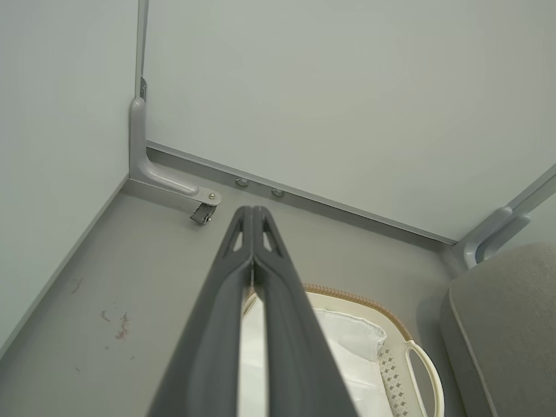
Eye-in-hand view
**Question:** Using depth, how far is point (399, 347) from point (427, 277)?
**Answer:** 41 centimeters

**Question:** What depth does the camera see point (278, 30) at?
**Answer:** 51 centimeters

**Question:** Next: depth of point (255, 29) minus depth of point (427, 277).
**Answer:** -33 centimeters

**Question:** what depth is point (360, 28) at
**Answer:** 51 centimeters

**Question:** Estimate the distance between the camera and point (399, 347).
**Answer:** 49 centimeters

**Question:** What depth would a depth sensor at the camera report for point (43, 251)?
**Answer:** 34 centimeters

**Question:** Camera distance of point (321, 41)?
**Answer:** 52 centimeters

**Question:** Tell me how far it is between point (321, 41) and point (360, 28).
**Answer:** 7 centimeters

